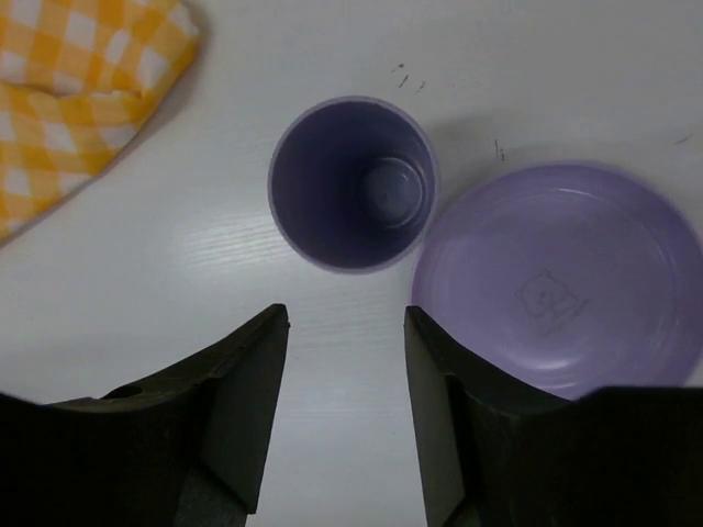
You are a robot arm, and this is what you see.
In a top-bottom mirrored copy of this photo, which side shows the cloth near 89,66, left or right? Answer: Left
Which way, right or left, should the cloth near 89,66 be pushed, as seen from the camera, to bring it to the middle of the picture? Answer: Right
